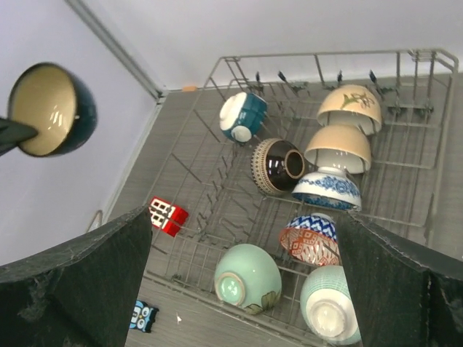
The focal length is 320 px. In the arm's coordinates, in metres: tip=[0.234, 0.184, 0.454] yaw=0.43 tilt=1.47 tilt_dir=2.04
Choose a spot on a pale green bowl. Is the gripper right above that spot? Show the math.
Pale green bowl: pixel (247, 276)
Spot straight below the gripper: (360, 334)
Offset right in the image ≈ -0.138 m
Offset up in the image ≈ 0.074 m
Image right, in the arm's axes = (cos(yaw), sin(yaw)) = (cos(0.43), sin(0.43)) = (0.909, 0.417)
Image up, in the arm's axes = (-sin(yaw), cos(yaw)) = (-0.417, 0.909)
Move = offset right × image right + offset up × image up = -0.138 × (0.909, 0.417) + 0.074 × (-0.417, 0.909) = (-0.156, 0.010) m
New position = tip + move = (0.234, 0.184) + (-0.156, 0.010) = (0.078, 0.194) m
Length of the move = √((-0.156)² + 0.010²) = 0.156 m
Lined up (within 0.02 m)? 0.156 ≥ 0.02, so no
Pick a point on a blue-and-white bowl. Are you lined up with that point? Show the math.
Blue-and-white bowl: pixel (325, 188)
Spot straight below the gripper: (360, 334)
Offset right in the image ≈ 0.000 m
Offset up in the image ≈ 0.187 m
Image right, in the arm's axes = (cos(yaw), sin(yaw)) = (cos(0.43), sin(0.43)) = (0.909, 0.417)
Image up, in the arm's axes = (-sin(yaw), cos(yaw)) = (-0.417, 0.909)
Move = offset right × image right + offset up × image up = 0.000 × (0.909, 0.417) + 0.187 × (-0.417, 0.909) = (-0.078, 0.170) m
New position = tip + move = (0.234, 0.184) + (-0.078, 0.170) = (0.156, 0.354) m
Length of the move = √((-0.078)² + 0.170²) = 0.187 m
Lined up (within 0.02 m)? 0.187 ≥ 0.02, so no
